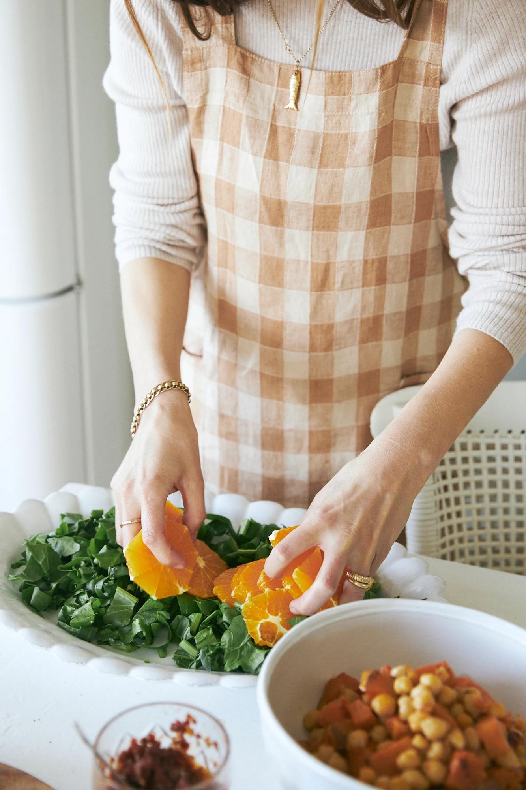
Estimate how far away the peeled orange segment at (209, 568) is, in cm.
83.9
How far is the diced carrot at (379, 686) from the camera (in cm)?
51.2
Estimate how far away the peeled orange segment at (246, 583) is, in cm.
78.8
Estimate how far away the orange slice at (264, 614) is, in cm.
73.3
